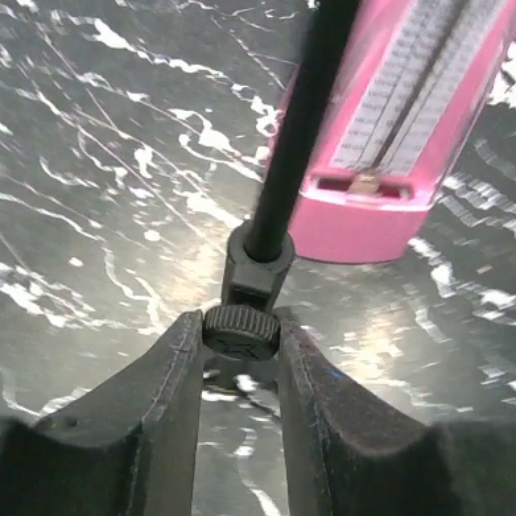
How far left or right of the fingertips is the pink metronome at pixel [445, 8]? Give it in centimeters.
Close to 7.2cm to the right.
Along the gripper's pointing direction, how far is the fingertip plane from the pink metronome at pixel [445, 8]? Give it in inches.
Still 4.1in.
